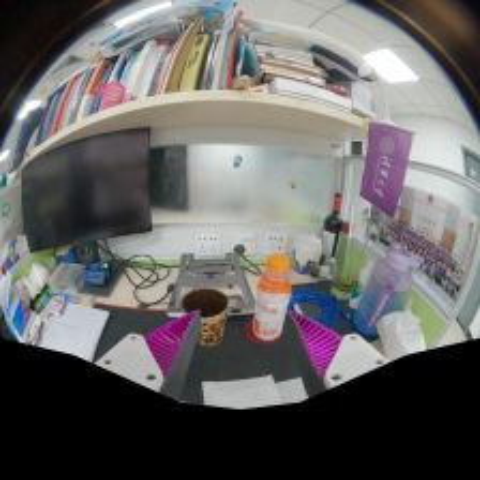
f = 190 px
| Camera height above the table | 0.347 m |
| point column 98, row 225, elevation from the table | 0.193 m |
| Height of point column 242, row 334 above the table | 0.000 m |
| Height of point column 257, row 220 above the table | 0.155 m |
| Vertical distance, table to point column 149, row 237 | 0.112 m |
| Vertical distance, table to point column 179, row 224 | 0.147 m |
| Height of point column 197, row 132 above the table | 0.446 m |
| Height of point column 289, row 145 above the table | 0.418 m |
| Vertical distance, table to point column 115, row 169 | 0.352 m |
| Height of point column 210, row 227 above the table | 0.138 m |
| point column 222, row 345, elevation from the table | 0.000 m |
